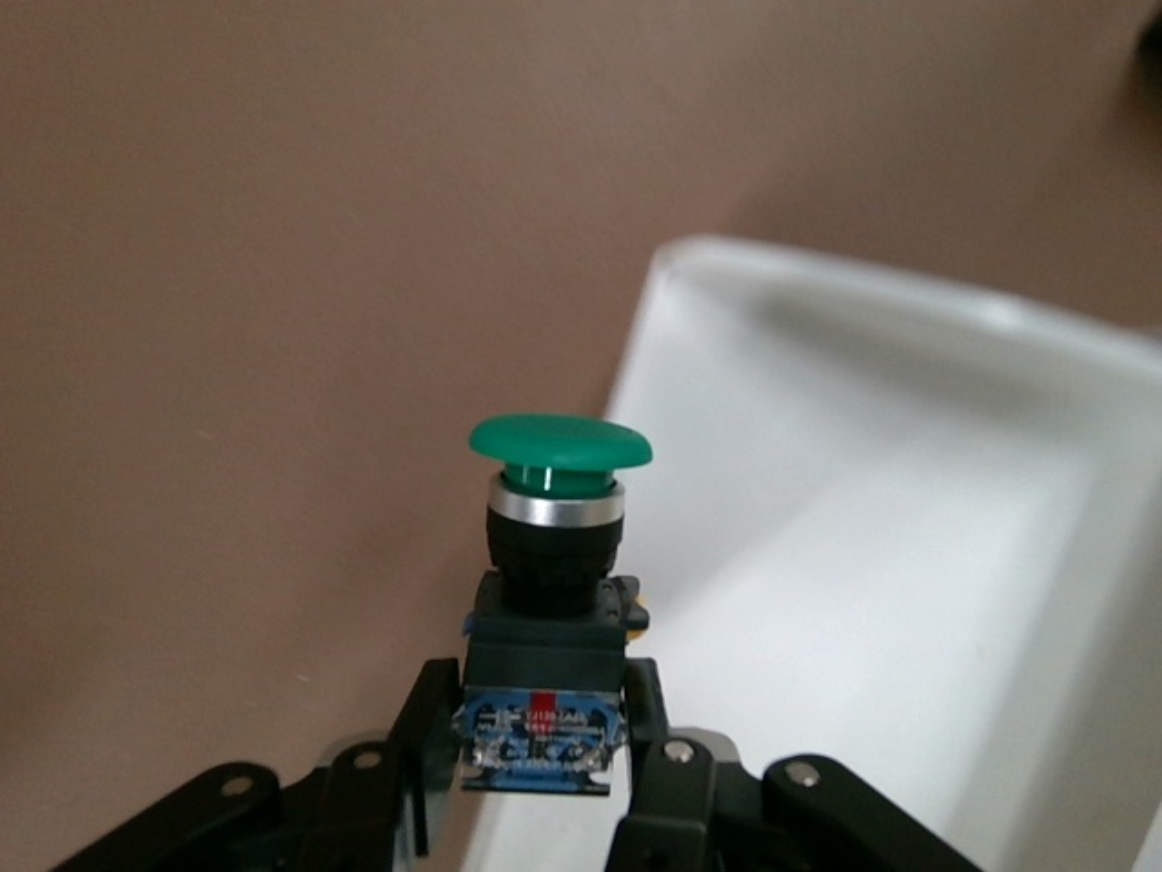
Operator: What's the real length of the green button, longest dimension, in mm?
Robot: 33
